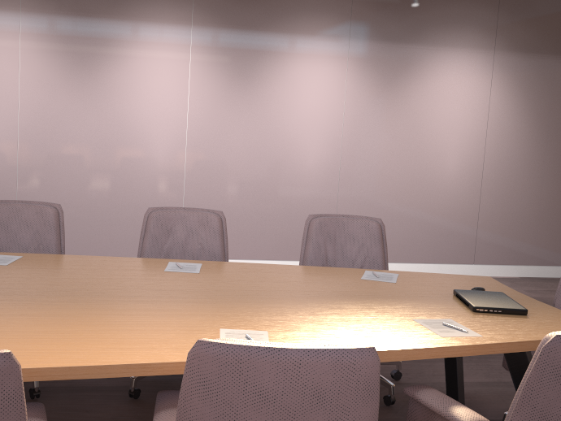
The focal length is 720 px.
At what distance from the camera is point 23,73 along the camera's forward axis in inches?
253

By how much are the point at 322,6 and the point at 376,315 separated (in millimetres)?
4768

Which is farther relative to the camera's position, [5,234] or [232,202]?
[232,202]

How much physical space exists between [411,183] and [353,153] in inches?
27.9

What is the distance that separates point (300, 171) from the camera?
718 centimetres

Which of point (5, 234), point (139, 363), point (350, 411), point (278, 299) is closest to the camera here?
point (350, 411)

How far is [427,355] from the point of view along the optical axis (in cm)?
252

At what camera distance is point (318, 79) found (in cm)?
710

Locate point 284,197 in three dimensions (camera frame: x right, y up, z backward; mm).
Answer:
(34, 125, -7175)

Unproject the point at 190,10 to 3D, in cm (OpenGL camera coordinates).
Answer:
(-84, 188, -672)

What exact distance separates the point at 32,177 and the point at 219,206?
1.78m

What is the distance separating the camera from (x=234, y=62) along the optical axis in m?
6.88

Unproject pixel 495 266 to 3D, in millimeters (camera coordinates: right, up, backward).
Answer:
(2283, -601, -7848)

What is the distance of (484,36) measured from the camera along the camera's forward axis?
7.46 metres

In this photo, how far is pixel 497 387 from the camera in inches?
173

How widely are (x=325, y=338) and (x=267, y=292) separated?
67cm

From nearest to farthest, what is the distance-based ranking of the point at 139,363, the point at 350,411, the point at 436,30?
the point at 350,411 < the point at 139,363 < the point at 436,30

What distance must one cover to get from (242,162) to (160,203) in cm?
89

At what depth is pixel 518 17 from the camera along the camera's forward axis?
753 cm

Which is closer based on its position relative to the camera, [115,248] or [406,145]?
[115,248]

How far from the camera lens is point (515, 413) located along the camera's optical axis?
2134 mm

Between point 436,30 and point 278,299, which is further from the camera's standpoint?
point 436,30

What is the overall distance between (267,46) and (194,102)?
892 mm
